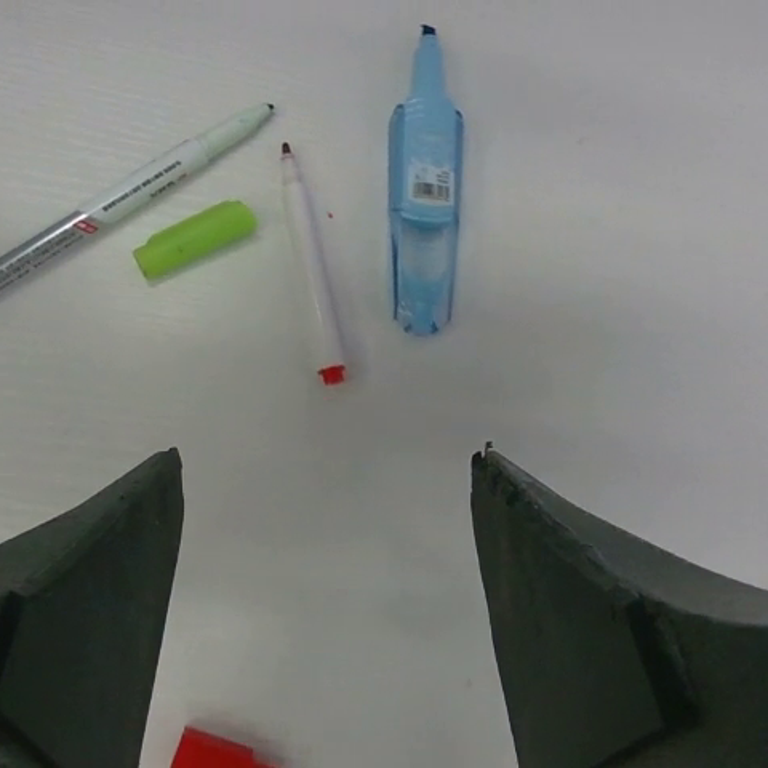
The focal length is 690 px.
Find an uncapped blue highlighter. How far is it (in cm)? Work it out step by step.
Position in the image: (428, 208)
Edge pixels: (388, 180), (460, 180)
Size in the image = 460 - 388 = 72 px
True size ~ 2.5 cm
Depth = focal length * true size / size in the image = 690 * 2.5 / 72 = 24.0 cm
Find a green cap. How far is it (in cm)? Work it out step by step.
Position in the image: (194, 240)
Edge pixels: (138, 266), (252, 211)
Size in the image = sqrt((252 - 138)**2 + (266 - 211)**2) = 127 px
True size ~ 4.2 cm
Depth = focal length * true size / size in the image = 690 * 4.2 / 127 = 22.8 cm
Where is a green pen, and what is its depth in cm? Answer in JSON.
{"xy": [104, 208], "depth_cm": 22.9}
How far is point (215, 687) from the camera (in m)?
0.218
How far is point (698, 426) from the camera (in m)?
0.253
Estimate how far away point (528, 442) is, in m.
0.244
